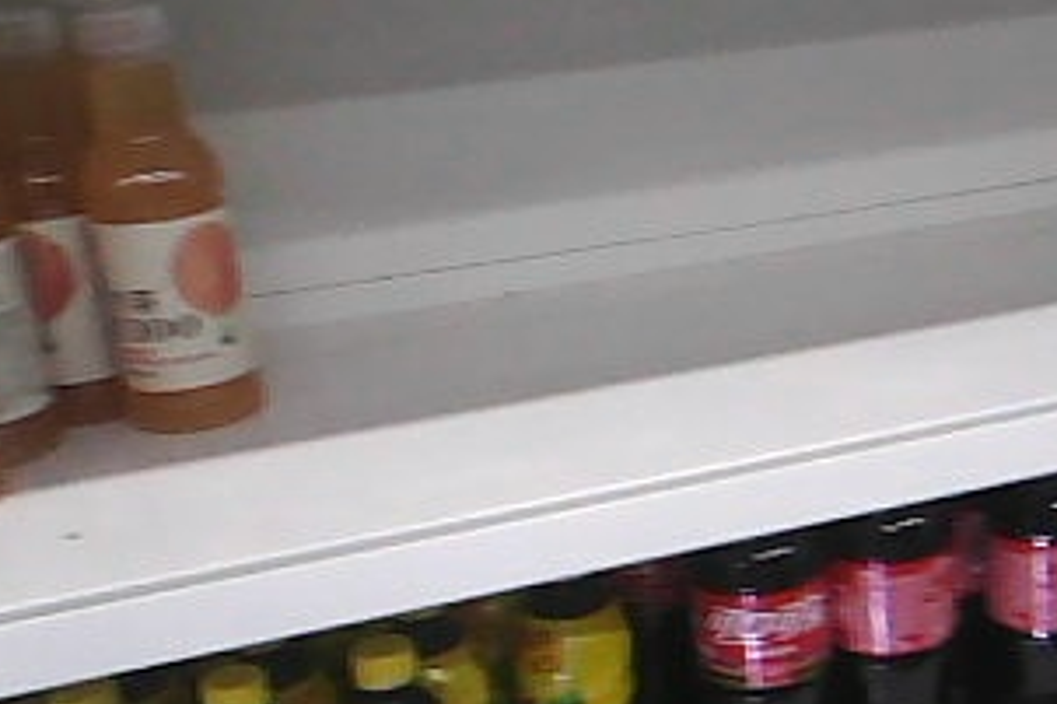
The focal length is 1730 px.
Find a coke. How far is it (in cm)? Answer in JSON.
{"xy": [757, 593], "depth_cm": 94.9}
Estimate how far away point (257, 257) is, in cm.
98.6
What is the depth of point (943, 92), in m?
1.10
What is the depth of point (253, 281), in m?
0.99
